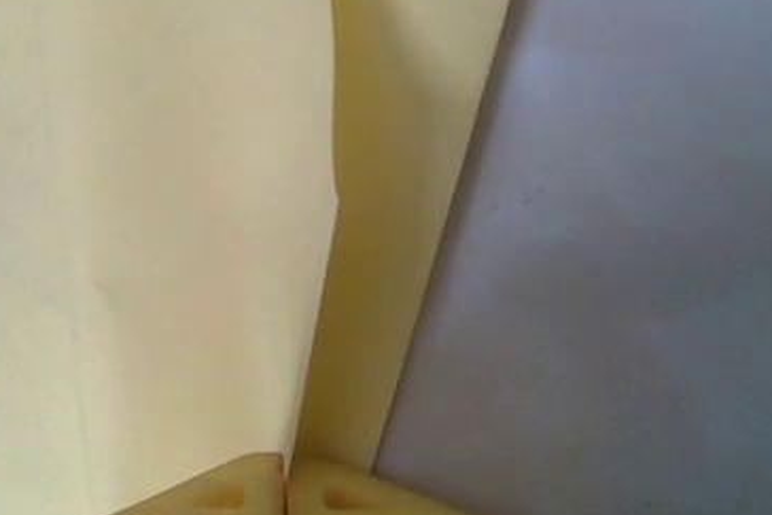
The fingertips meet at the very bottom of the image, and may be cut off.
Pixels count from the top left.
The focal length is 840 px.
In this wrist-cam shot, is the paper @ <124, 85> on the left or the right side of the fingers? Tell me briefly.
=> Left.
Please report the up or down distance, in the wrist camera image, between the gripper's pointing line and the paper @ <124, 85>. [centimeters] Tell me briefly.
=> 4 cm up relative to the gripper axis.
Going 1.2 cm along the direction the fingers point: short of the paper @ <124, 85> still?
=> yes
